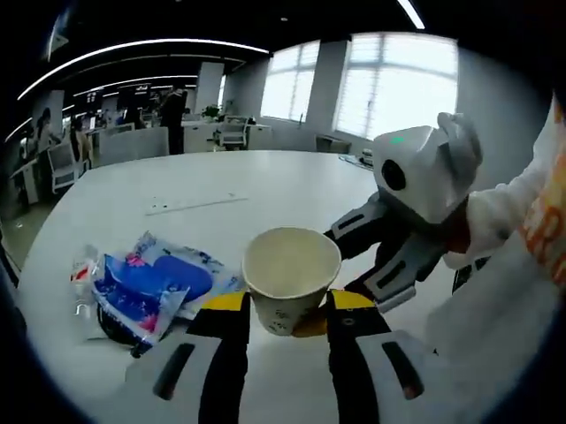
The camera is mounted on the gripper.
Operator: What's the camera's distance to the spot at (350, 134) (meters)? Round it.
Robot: 2.5 metres
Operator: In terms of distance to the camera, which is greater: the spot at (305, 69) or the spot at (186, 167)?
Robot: the spot at (305, 69)
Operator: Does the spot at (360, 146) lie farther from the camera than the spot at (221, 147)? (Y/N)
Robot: N
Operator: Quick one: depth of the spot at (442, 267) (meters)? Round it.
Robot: 0.4 metres
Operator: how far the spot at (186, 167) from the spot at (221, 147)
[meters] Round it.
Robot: 2.7 metres
